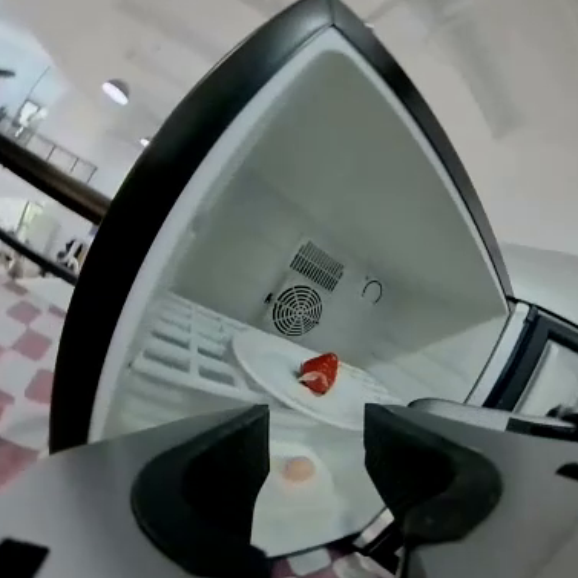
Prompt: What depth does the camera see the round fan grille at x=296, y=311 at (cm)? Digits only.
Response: 33.7

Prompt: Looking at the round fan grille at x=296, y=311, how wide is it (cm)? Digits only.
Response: 7.5

